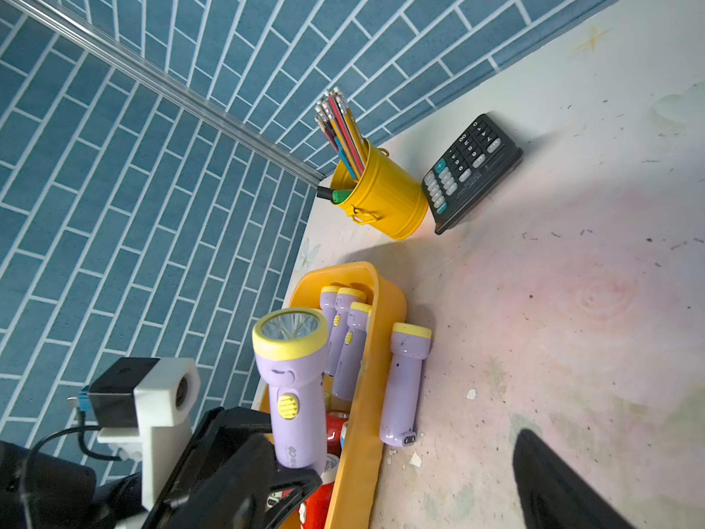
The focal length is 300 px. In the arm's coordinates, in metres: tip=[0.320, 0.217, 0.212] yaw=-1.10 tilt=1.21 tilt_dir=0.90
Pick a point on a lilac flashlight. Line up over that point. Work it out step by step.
Lilac flashlight: pixel (411, 337)
Spot straight below the gripper: (597, 462)
Offset right in the image ≈ -0.132 m
Offset up in the image ≈ 0.111 m
Image right, in the arm's axes = (cos(yaw), sin(yaw)) = (cos(-1.10), sin(-1.10)) = (0.454, -0.891)
Image up, in the arm's axes = (-sin(yaw), cos(yaw)) = (0.891, 0.454)
Move = offset right × image right + offset up × image up = -0.132 × (0.454, -0.891) + 0.111 × (0.891, 0.454) = (0.039, 0.168) m
New position = tip + move = (0.320, 0.217) + (0.039, 0.168) = (0.359, 0.385) m
Length of the move = √(0.039² + 0.168²) = 0.172 m
Lined up to begin with (within 0.02 m)? 0.172 ≥ 0.02, so no
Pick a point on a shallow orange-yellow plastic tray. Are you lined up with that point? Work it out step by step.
Shallow orange-yellow plastic tray: pixel (361, 421)
Spot straight below the gripper: (597, 462)
Offset right in the image ≈ -0.191 m
Offset up in the image ≈ 0.034 m
Image right, in the arm's axes = (cos(yaw), sin(yaw)) = (cos(-1.10), sin(-1.10)) = (0.454, -0.891)
Image up, in the arm's axes = (-sin(yaw), cos(yaw)) = (0.891, 0.454)
Move = offset right × image right + offset up × image up = -0.191 × (0.454, -0.891) + 0.034 × (0.891, 0.454) = (-0.056, 0.186) m
New position = tip + move = (0.320, 0.217) + (-0.056, 0.186) = (0.264, 0.403) m
Length of the move = √((-0.056)² + 0.186²) = 0.194 m
Lined up (within 0.02 m)? 0.194 ≥ 0.02, so no
